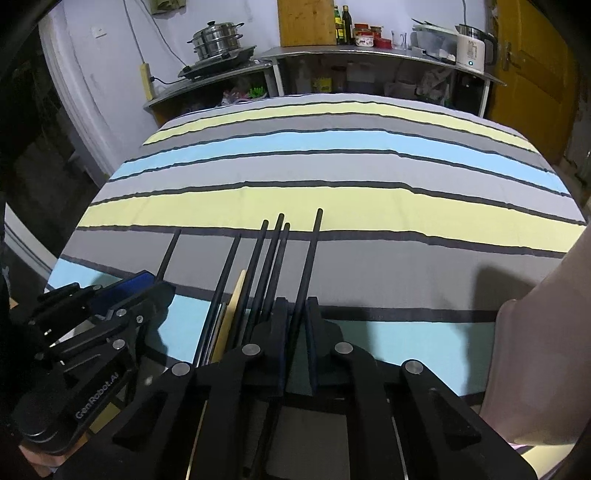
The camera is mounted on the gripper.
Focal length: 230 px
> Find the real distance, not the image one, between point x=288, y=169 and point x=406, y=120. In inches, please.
I'd say 7.3 in.
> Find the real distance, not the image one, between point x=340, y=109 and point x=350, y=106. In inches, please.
I'd say 0.8 in.
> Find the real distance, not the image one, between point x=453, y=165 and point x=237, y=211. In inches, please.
I'd say 8.4 in.
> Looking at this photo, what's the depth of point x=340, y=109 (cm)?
About 27.2 cm.
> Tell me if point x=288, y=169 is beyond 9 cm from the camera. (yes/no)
Yes.
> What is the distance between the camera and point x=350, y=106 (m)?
It's 0.275 m away.
